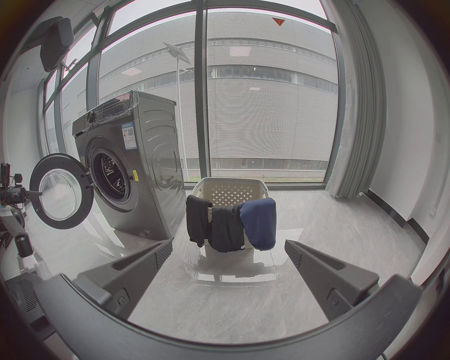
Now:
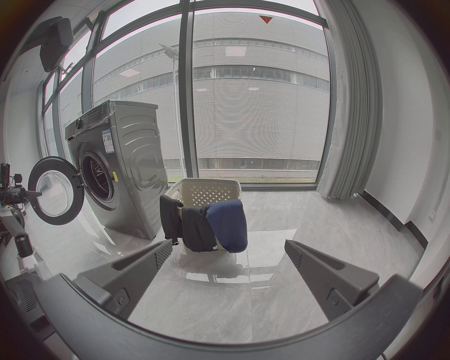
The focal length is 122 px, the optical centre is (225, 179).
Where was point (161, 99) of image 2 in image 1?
[174, 96]
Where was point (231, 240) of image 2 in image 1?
[261, 238]
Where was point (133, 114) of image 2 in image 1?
[155, 109]
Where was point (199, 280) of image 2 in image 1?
[225, 281]
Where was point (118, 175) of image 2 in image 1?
[139, 174]
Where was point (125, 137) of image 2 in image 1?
[148, 133]
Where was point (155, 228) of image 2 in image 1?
[174, 230]
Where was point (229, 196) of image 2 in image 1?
[251, 195]
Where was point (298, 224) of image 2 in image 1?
[312, 221]
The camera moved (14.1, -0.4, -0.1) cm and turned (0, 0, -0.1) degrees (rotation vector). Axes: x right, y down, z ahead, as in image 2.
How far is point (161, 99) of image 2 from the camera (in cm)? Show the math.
In image 1: (174, 96)
Lens distortion: too large to triangulate
Estimated depth: about 96.5 cm
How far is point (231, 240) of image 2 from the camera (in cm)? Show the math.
In image 1: (261, 238)
Lens distortion: too large to triangulate
Estimated depth: about 51.3 cm
